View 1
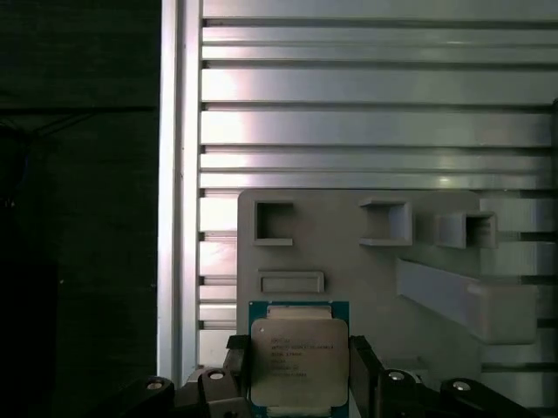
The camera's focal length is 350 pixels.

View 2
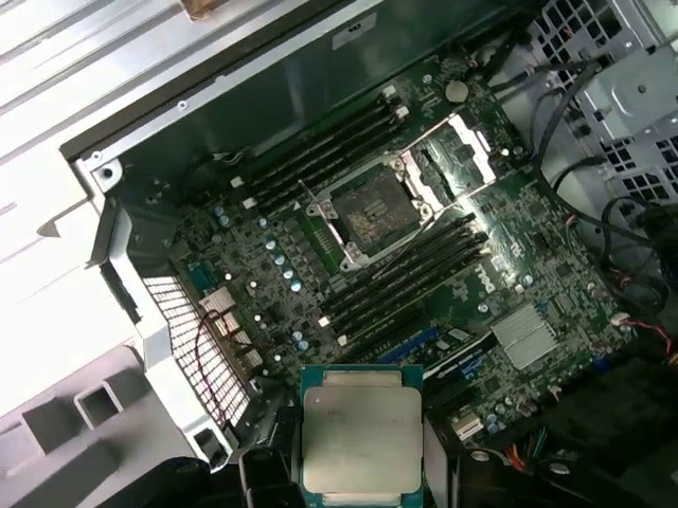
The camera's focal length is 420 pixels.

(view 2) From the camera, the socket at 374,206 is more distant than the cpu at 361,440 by 212 mm.
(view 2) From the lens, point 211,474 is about 105 mm away.
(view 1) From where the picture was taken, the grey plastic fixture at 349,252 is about 307 mm away.
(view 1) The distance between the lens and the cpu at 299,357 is 149 mm.
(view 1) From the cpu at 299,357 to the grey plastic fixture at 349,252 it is 169 mm.
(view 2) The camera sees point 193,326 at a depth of 293 mm.
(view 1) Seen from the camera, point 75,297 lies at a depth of 1130 mm.
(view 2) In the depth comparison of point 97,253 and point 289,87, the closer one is point 97,253.
